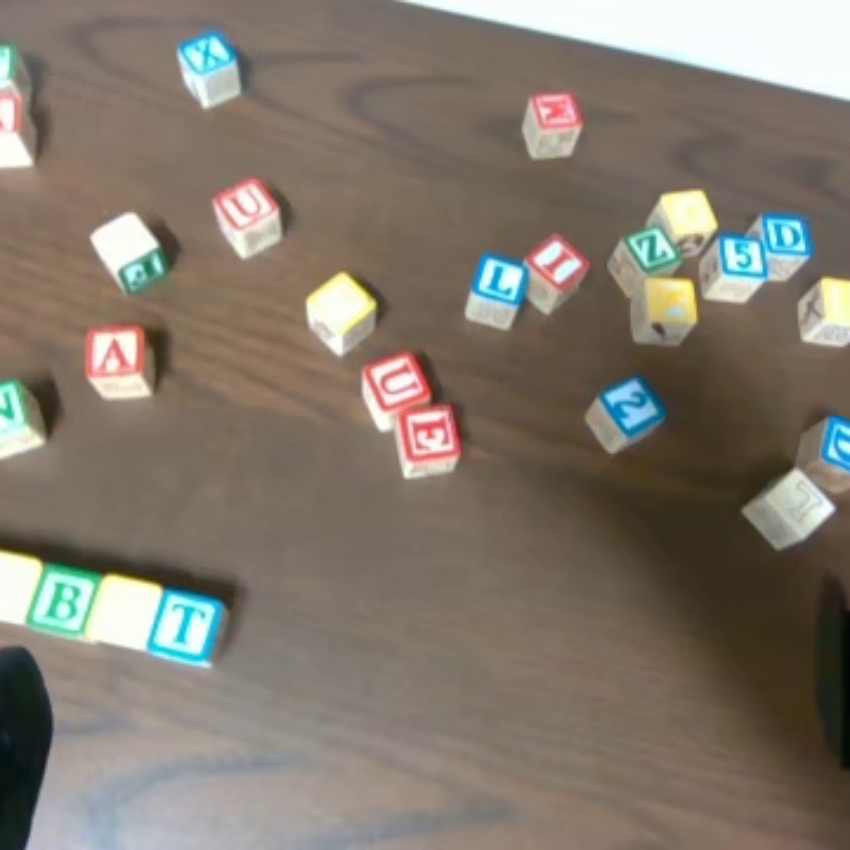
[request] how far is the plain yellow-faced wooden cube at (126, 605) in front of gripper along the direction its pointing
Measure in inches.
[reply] 9.0in.
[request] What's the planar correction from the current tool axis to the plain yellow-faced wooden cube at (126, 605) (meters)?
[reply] Go 0.143m to the left and 0.166m down.
